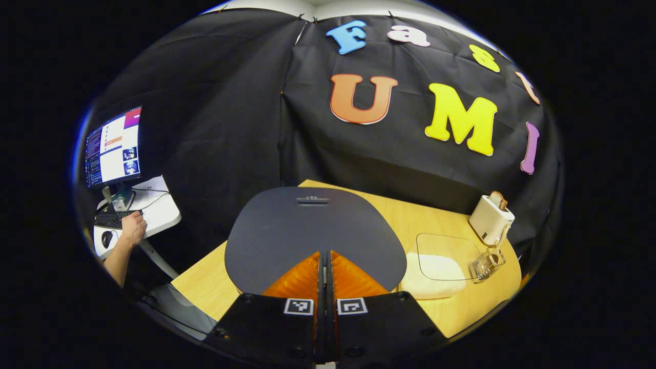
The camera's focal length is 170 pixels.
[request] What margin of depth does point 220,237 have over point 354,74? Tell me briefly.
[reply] Point 220,237 is farther by 257 mm.
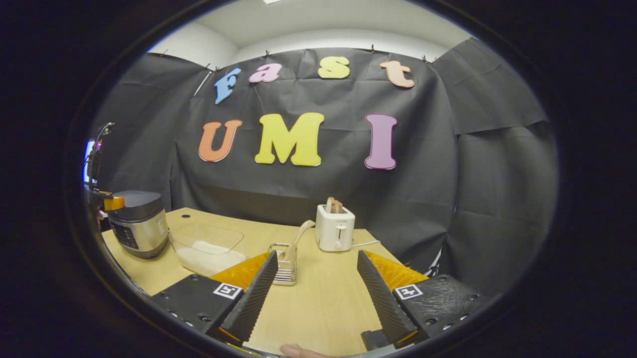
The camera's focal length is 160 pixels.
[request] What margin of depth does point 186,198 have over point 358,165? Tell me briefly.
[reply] Point 186,198 is farther by 175 mm.
